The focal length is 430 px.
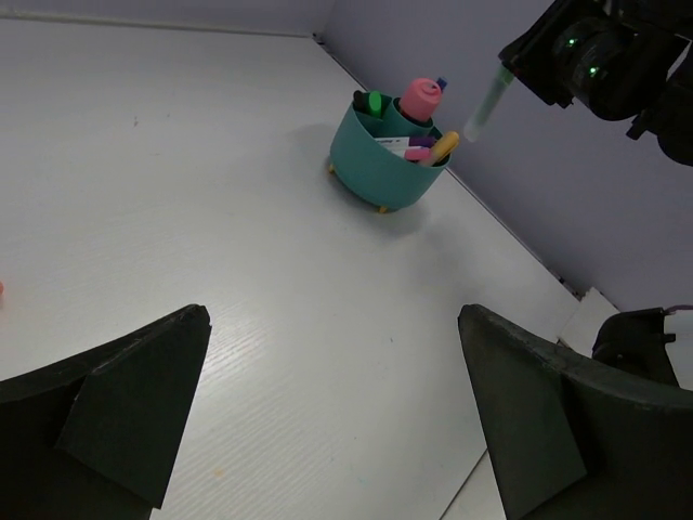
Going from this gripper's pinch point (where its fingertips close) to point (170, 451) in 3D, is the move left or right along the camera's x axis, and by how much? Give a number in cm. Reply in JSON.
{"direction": "left", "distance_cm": 4.5}

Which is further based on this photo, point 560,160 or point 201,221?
point 560,160

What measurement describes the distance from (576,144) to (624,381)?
2.279 ft

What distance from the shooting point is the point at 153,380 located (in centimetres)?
11.0

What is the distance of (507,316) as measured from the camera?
0.556m

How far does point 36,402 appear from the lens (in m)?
0.070

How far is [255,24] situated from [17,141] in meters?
0.524

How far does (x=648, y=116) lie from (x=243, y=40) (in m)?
0.623

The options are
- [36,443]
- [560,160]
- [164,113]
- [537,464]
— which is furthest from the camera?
[560,160]

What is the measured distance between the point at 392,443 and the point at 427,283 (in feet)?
0.704

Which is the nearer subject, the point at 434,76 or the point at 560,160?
the point at 560,160

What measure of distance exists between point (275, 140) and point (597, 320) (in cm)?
54.9

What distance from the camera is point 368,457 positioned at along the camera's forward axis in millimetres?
351

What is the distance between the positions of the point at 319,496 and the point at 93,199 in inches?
12.74

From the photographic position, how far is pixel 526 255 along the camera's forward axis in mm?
683

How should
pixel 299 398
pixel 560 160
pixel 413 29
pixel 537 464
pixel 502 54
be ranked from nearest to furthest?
1. pixel 537 464
2. pixel 299 398
3. pixel 502 54
4. pixel 560 160
5. pixel 413 29

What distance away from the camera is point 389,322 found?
45.7cm

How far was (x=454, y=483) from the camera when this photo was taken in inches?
14.58

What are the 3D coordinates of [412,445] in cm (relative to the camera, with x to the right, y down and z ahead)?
(5.5, 16.0, 37.5)

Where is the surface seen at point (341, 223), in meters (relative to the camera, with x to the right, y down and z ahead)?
(-0.010, -0.052, 0.522)

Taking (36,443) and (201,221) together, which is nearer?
(36,443)

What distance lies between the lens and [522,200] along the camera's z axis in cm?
74.8

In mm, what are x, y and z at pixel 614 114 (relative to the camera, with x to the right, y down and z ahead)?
(213, -122, 337)

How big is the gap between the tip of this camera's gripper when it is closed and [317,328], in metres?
0.265

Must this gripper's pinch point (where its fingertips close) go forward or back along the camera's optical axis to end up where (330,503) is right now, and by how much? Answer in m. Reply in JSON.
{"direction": "forward", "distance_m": 0.165}

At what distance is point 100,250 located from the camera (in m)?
0.359

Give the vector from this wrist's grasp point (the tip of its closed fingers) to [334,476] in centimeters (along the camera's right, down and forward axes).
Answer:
(-0.6, 14.7, 17.9)
